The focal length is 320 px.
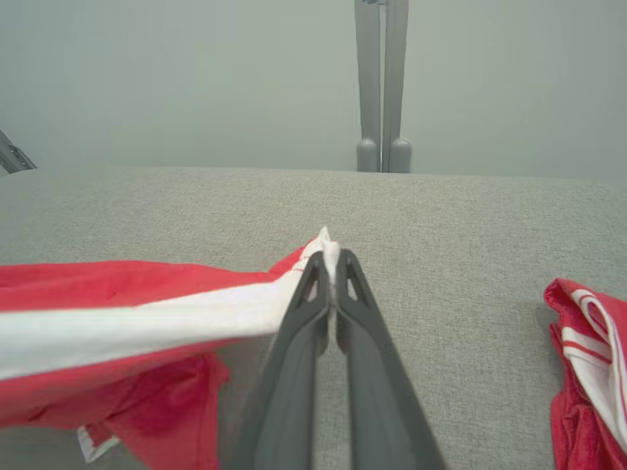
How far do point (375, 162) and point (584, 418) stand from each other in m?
0.554

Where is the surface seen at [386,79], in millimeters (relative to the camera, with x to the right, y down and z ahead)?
(123, -262, 540)

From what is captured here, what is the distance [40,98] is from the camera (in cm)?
73.4

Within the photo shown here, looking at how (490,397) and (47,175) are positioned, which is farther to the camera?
(47,175)

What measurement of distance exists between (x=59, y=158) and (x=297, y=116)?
709 millimetres

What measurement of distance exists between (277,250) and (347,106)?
0.398 metres

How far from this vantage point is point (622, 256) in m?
0.248

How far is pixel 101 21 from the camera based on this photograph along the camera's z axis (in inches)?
22.31

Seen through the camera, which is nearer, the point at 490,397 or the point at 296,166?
the point at 490,397

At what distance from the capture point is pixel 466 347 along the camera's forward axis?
0.213 metres

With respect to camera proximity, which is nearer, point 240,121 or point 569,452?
point 569,452

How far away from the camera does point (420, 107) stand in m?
0.561

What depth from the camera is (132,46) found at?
1.936 ft

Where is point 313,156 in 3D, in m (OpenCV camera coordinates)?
(0.001, -0.166, 0.688)

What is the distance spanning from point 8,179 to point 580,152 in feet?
3.118

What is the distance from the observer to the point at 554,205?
0.300 metres

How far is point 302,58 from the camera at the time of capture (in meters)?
0.542
